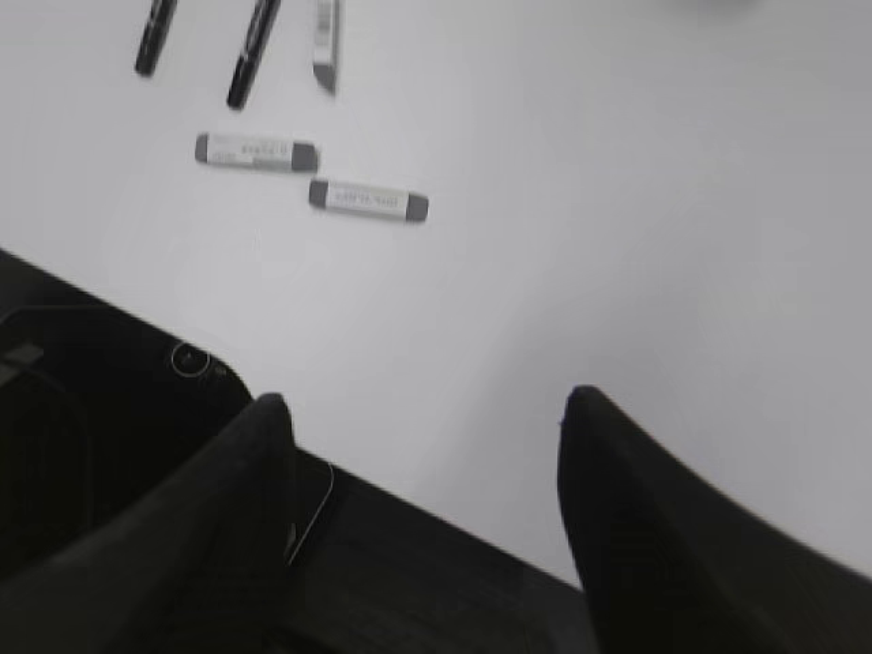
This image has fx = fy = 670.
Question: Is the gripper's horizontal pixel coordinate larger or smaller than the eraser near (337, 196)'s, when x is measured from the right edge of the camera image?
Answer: Smaller

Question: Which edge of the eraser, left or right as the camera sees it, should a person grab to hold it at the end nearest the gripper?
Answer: Right

